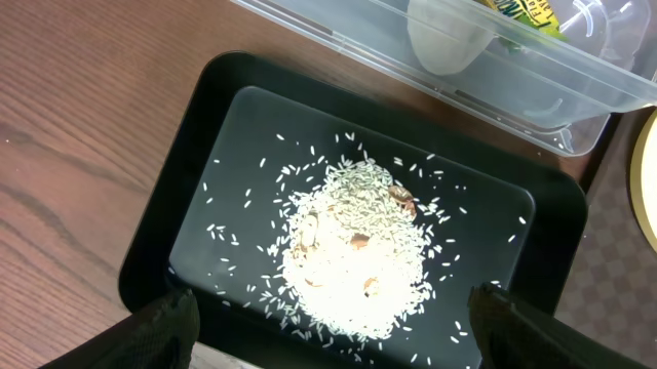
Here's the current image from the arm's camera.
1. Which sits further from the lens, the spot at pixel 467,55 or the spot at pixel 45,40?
the spot at pixel 45,40
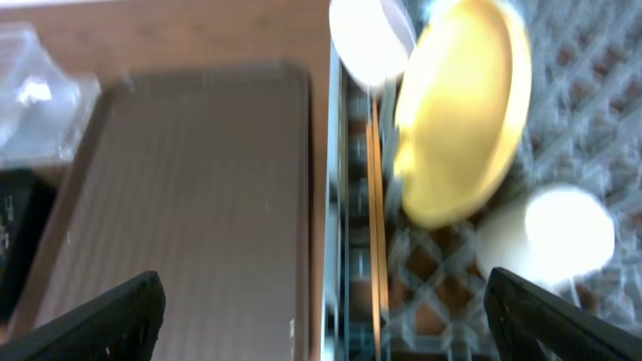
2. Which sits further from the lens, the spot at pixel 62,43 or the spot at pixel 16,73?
the spot at pixel 62,43
